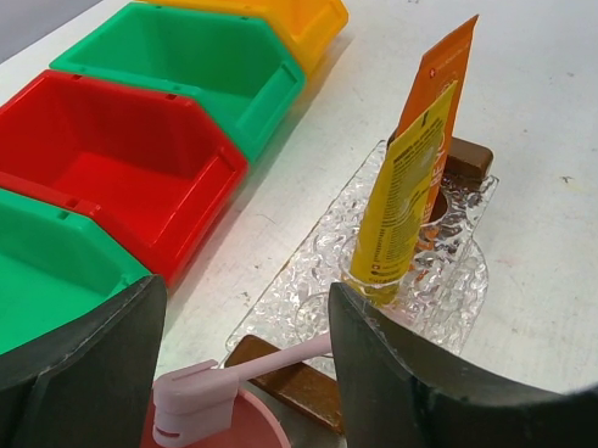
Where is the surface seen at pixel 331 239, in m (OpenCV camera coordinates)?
(0.021, 0.010, 0.312)

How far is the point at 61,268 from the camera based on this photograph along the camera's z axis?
0.32m

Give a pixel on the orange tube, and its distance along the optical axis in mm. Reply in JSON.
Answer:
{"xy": [443, 72], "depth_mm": 211}

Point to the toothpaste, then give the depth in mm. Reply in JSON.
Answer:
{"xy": [409, 169], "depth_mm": 189}

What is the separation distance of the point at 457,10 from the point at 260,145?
33.9 cm

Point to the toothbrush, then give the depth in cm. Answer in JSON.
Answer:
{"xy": [275, 362], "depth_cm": 18.3}

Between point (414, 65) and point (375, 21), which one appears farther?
point (375, 21)

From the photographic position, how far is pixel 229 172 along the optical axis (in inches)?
13.90

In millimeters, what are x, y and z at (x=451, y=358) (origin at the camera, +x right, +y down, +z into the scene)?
(27, 24, 88)

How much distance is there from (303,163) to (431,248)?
0.576 feet

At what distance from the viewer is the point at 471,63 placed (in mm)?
496

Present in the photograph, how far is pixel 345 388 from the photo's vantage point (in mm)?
120

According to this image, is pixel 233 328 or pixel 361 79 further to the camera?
pixel 361 79

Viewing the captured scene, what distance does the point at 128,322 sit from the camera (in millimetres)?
109

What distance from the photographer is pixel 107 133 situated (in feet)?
1.28

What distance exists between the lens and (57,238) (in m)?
0.28

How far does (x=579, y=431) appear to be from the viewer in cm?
3.8

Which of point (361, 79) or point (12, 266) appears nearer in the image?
point (12, 266)

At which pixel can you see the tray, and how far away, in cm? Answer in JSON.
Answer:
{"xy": [303, 393], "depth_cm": 19.3}

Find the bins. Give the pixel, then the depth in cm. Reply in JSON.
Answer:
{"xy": [105, 163], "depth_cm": 41.2}

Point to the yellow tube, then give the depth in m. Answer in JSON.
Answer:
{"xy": [397, 236], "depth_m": 0.215}

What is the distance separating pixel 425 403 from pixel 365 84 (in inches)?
17.66

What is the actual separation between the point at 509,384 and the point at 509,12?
0.59 m
